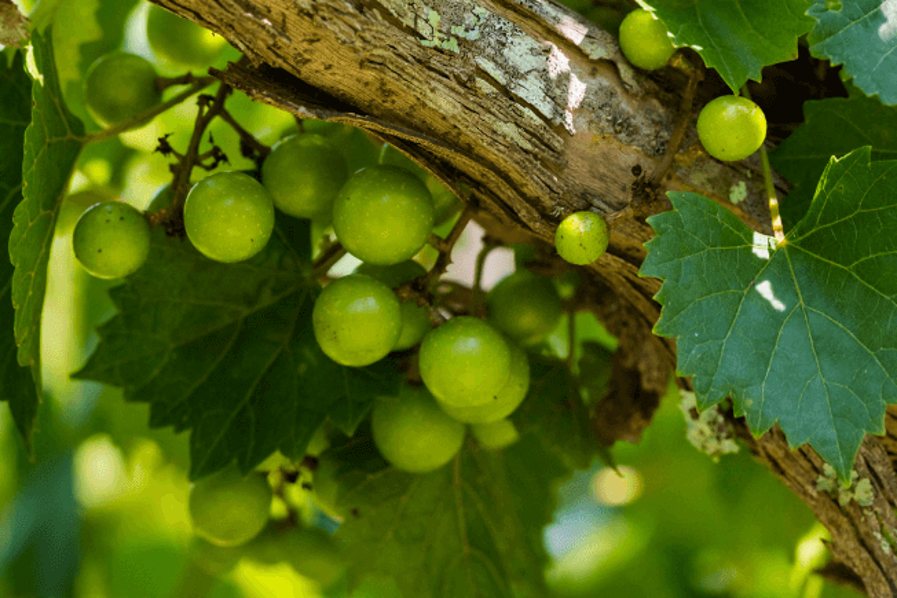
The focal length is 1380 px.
Input: Are the camera and the unripe grape at 357,320 separated by more than 200 mm? Reply YES or NO.
Output: YES
Input: am i right that point 409,397 is further from camera than the green grape at 383,215
Reply YES or NO.
Output: YES
Input: From this vantage point, how far off is point 838,369?
Output: approximately 233 mm
Input: Estimate the distance from the camera to point 754,24.
Output: approximately 257 mm
Input: Point 871,270 — depth?
Output: approximately 238 mm
Input: Determine the distance from point 409,397 to the green grape at 383,215.
Output: approximately 59 mm
